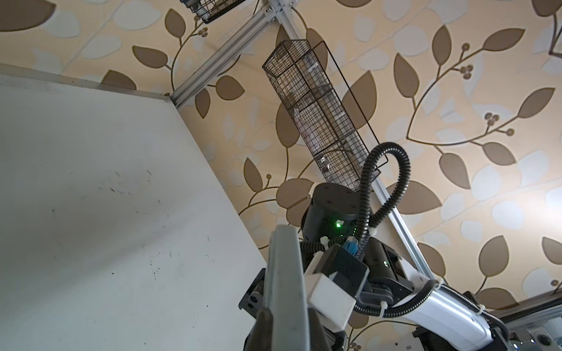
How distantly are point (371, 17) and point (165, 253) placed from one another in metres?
0.724

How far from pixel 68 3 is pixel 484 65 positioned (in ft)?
2.810

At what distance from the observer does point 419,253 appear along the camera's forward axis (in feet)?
2.135

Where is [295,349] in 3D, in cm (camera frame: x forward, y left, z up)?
(6.4, -0.4, -4.5)

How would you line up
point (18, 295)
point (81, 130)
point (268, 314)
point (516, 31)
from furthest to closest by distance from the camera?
point (516, 31)
point (81, 130)
point (18, 295)
point (268, 314)

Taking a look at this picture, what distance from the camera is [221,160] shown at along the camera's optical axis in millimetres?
818

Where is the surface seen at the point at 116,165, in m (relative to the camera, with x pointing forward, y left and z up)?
(0.482, 0.323, 0.017)

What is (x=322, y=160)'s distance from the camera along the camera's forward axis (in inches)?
23.34

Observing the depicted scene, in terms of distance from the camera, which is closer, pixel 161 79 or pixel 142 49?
pixel 142 49

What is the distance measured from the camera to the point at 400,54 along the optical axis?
0.628m

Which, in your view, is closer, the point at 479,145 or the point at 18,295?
the point at 18,295

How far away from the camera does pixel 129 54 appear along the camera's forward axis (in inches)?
21.91

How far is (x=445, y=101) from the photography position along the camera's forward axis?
24.07 inches

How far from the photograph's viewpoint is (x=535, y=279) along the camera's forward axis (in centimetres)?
60.2

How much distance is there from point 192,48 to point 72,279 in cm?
55.8

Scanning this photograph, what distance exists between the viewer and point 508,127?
0.581m

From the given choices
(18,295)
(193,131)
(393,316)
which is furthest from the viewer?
(193,131)

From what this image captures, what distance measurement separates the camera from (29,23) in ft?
1.302

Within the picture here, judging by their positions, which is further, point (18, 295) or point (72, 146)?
point (72, 146)

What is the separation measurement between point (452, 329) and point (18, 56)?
0.788 metres

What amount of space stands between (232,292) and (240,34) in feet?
2.155

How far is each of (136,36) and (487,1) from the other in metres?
0.804

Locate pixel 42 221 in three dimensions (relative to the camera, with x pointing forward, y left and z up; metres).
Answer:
(0.340, 0.331, -0.061)
